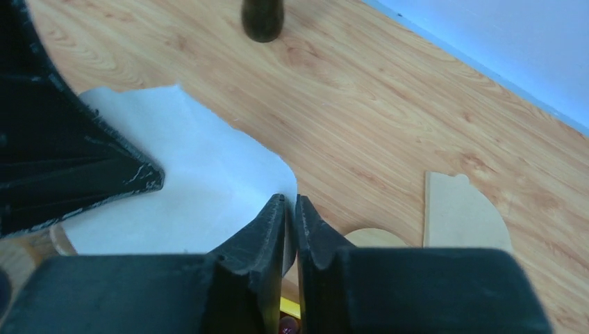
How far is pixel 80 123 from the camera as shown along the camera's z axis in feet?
0.419

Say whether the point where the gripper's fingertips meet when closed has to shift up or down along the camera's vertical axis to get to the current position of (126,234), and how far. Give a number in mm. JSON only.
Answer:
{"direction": "down", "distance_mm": 22}

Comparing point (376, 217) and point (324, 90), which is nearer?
point (376, 217)

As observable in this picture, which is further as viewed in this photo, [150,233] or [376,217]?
[376,217]

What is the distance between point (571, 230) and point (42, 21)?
0.805 m

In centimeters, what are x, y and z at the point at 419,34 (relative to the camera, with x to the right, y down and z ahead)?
(21.2, -21.6, 49.0)

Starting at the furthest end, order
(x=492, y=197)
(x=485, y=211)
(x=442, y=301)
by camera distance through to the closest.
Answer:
(x=492, y=197)
(x=485, y=211)
(x=442, y=301)

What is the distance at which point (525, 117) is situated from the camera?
465mm

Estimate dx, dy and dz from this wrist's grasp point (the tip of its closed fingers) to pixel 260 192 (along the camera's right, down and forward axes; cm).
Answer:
(-1.1, -0.3, 1.7)

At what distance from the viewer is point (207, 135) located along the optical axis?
6.78 inches

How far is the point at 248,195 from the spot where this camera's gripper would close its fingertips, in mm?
29

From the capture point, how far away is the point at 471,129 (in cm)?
44.7

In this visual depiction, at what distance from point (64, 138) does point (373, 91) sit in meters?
0.401

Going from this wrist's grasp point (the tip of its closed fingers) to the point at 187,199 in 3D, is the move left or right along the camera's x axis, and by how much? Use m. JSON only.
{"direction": "left", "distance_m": 0.056}

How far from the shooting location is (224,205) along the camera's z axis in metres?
0.176

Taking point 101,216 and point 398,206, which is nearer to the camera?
point 101,216

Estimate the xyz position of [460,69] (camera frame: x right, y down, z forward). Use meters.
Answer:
(0.273, -0.153, 0.476)

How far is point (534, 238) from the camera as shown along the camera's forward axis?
1.347 ft

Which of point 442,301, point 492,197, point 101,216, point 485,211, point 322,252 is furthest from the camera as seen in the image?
point 492,197

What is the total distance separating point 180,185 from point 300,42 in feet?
1.153

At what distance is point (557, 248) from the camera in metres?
0.410

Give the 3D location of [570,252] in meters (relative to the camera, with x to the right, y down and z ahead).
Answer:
(0.388, 0.121, 0.411)

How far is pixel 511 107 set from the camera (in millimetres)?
467

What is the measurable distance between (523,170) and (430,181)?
0.504ft

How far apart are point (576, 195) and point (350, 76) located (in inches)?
14.88

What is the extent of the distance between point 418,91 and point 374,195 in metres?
0.182

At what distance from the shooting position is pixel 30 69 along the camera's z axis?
0.104 metres
